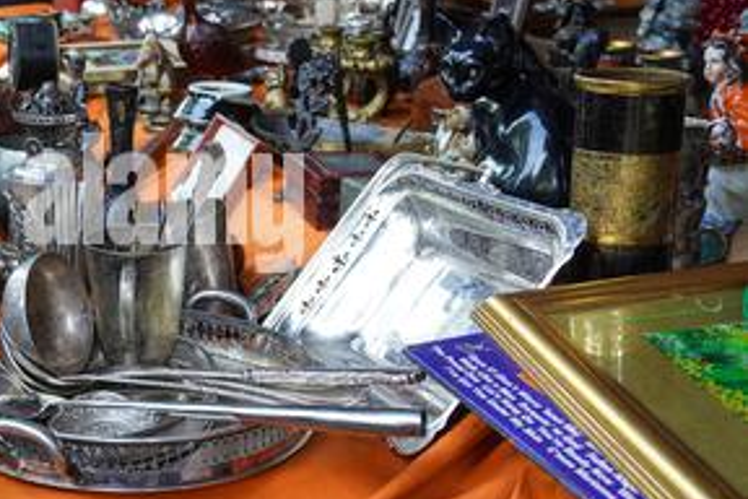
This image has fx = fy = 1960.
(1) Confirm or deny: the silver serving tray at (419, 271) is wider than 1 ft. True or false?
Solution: false
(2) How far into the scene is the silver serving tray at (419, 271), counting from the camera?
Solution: 5.2 ft
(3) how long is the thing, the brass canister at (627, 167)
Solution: 0.5 ft
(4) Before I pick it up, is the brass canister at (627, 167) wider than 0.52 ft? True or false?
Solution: false
